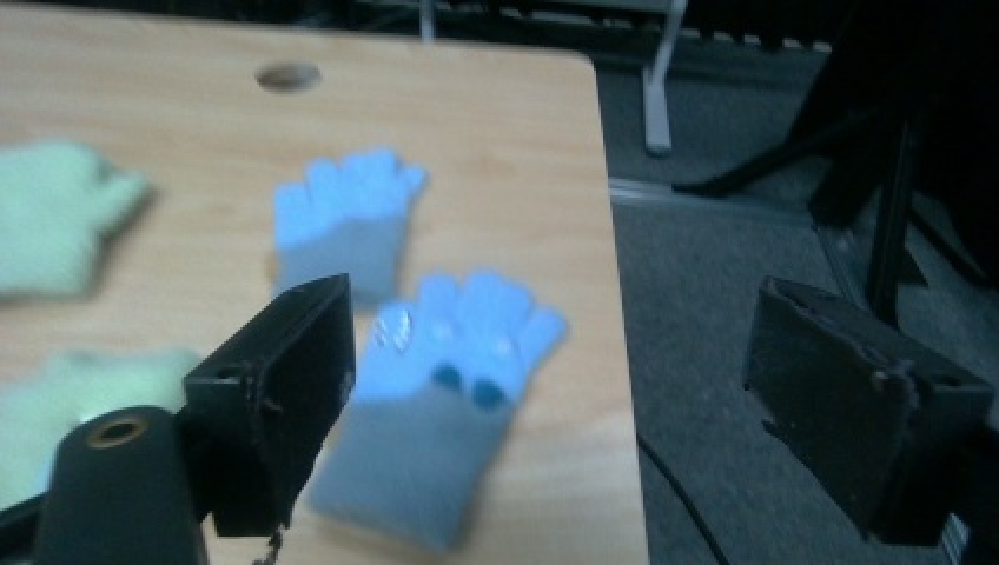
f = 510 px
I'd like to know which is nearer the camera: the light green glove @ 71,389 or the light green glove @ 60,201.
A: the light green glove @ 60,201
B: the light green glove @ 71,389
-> B
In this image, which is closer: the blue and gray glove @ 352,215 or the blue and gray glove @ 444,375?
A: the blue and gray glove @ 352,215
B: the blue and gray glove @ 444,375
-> B
